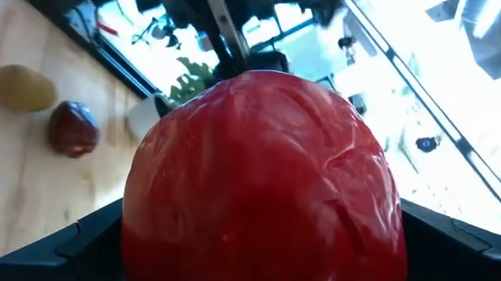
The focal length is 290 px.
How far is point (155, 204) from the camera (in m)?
0.067
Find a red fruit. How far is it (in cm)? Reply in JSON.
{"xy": [263, 221], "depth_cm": 6.0}
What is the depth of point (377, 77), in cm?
356.1
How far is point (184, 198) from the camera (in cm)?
6.5
